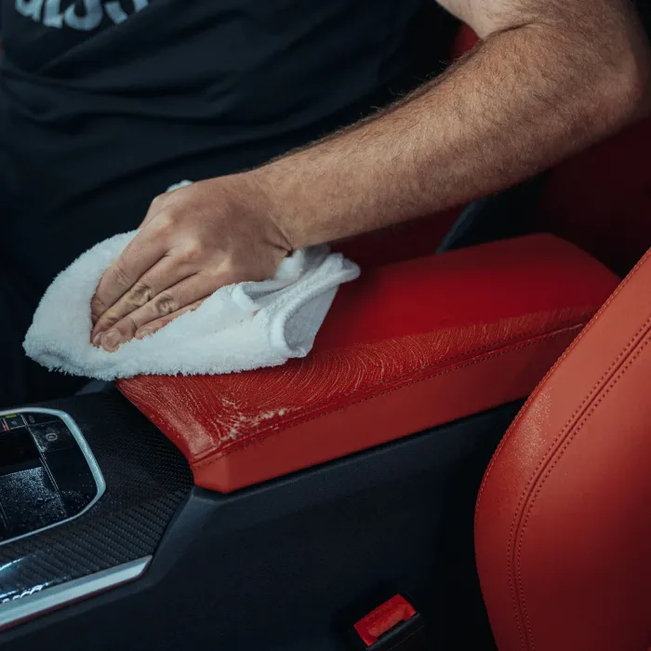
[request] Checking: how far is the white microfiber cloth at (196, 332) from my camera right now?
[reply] 85.0 cm
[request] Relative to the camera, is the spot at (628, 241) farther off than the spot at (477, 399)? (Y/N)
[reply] Y
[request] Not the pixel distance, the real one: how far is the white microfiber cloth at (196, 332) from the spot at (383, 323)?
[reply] 14.6 cm
